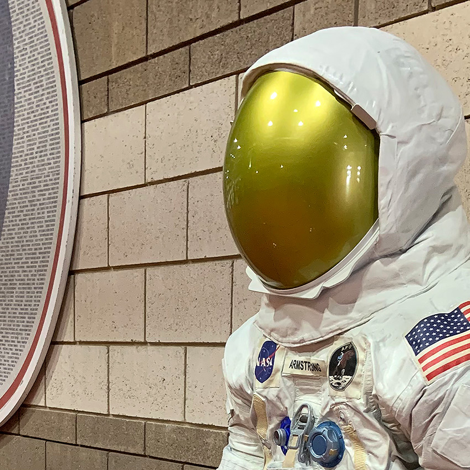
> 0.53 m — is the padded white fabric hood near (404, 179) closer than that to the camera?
no
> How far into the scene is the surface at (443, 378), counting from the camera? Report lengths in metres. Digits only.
1.030
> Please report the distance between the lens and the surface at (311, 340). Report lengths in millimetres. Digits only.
1149
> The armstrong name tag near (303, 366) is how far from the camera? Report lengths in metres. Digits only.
1.150
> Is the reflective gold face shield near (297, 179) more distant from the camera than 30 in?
yes
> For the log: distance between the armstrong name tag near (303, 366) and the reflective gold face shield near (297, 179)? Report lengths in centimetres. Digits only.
26.2
